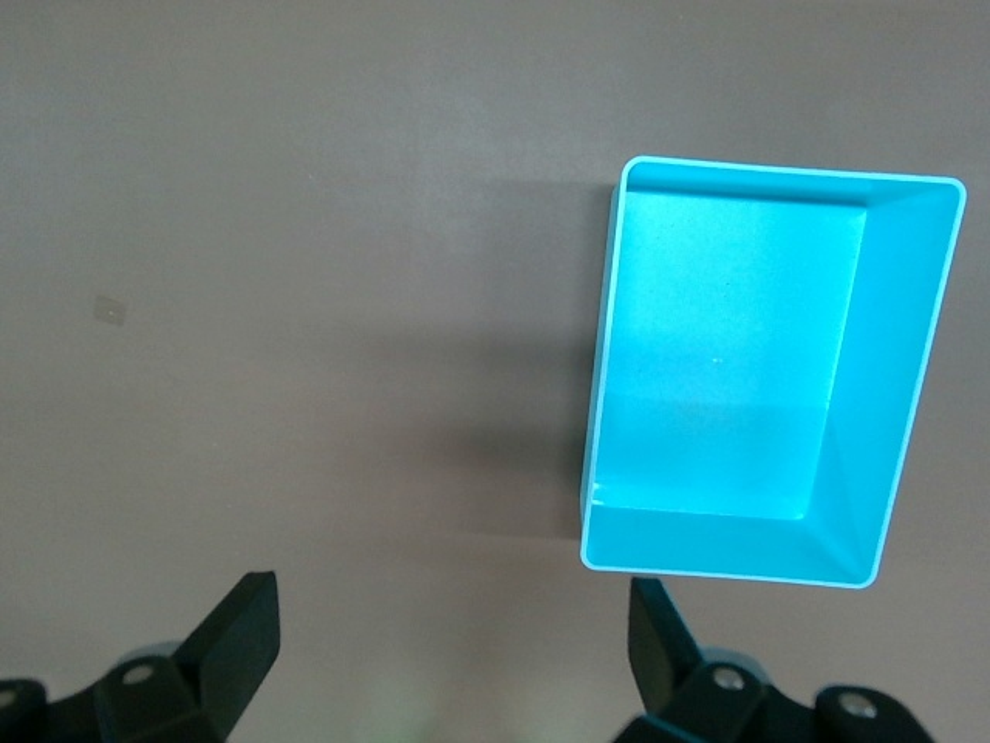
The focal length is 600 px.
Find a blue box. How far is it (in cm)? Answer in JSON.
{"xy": [771, 294], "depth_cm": 53.6}
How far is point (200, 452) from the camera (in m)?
0.579
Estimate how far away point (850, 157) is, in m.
0.508
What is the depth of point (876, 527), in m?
0.483
